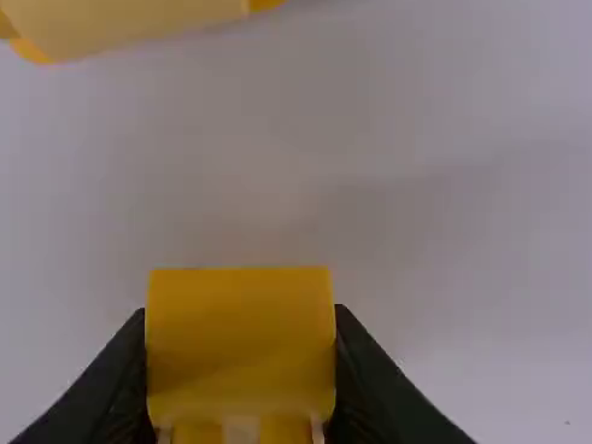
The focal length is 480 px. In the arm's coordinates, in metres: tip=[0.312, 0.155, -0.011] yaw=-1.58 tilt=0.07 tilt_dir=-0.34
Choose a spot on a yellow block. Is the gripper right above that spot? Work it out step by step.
Yellow block: pixel (241, 342)
Where the gripper would land: (246, 333)
Offset right in the image ≈ -0.001 m
Offset up in the image ≈ 0.010 m
Image right, in the arm's axes = (cos(yaw), sin(yaw)) = (cos(-1.58), sin(-1.58)) = (-0.009, -1.000)
Image up, in the arm's axes = (-sin(yaw), cos(yaw)) = (1.000, -0.009)
Move = offset right * image right + offset up * image up = -0.001 * (-0.009, -1.000) + 0.010 * (1.000, -0.009) = (0.010, 0.001) m
Goal = tip + move = (0.312, 0.155) + (0.010, 0.001) = (0.322, 0.156) m
Length of the move = sqrt(0.010^2 + 0.001^2) = 0.010 m
Lined up (within 0.02 m)? 0.010 < 0.02, so yes
